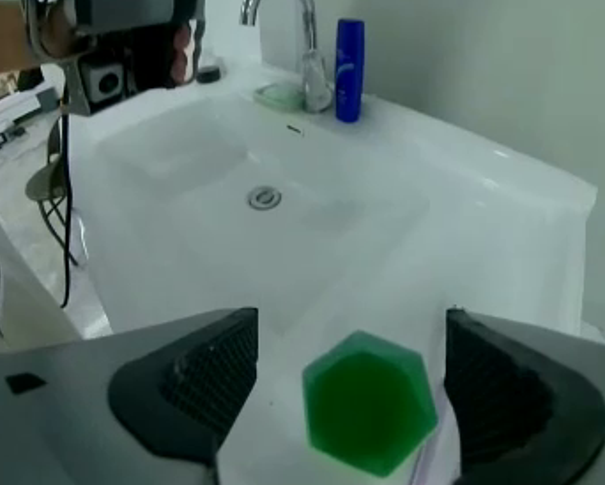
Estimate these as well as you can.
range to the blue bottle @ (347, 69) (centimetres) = 37
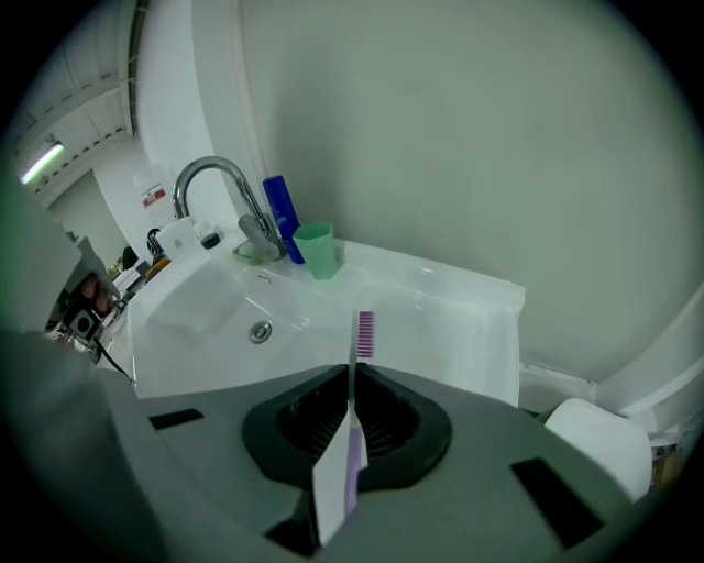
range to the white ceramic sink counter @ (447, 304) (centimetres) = 26
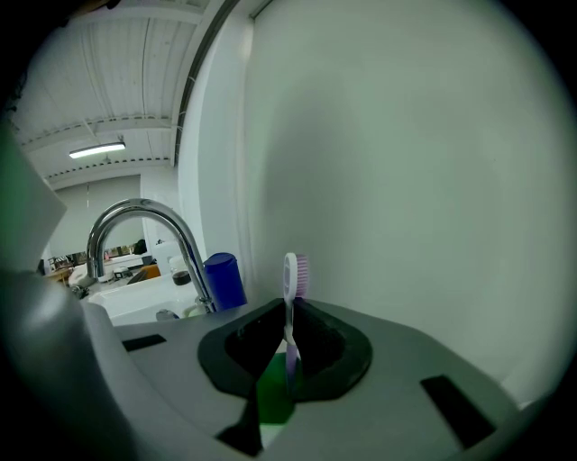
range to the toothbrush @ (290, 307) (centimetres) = 10
